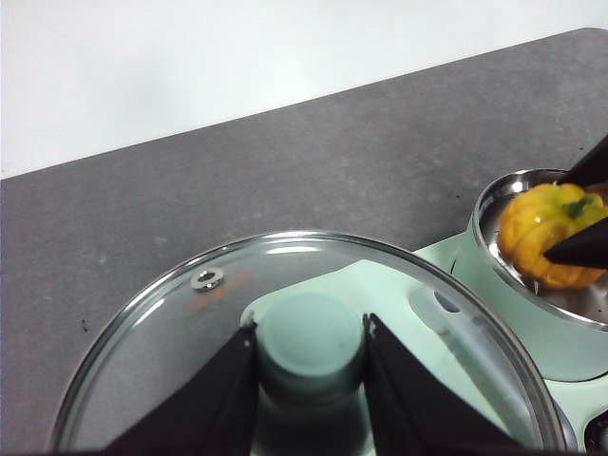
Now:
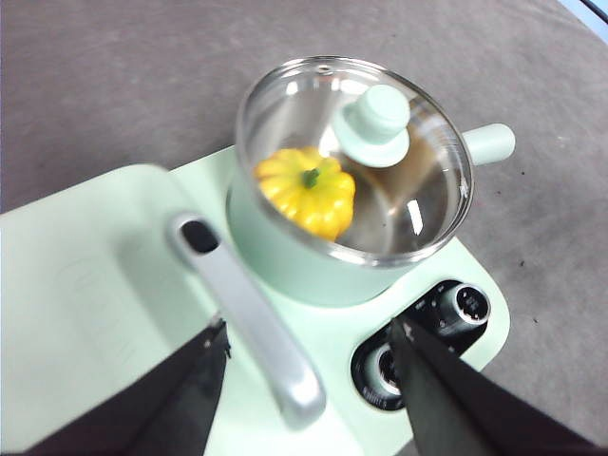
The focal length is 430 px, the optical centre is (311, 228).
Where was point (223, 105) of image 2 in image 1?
[431, 210]
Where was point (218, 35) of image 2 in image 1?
[423, 157]
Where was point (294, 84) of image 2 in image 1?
[521, 185]
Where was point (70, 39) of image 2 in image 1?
[317, 165]
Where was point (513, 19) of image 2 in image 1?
out of view
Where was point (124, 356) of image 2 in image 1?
hidden
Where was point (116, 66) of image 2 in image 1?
[348, 183]
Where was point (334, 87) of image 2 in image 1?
hidden
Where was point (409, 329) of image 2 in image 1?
on the gripper
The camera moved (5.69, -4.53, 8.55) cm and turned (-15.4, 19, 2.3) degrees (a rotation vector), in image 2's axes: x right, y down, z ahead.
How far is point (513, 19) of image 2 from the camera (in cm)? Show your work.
Same point in image 1: out of view, so can't triangulate
Depth by eye ~ 68.4 cm
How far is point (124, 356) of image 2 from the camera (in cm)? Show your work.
Same point in image 1: hidden, so can't triangulate
Depth by eye ~ 24.0 cm
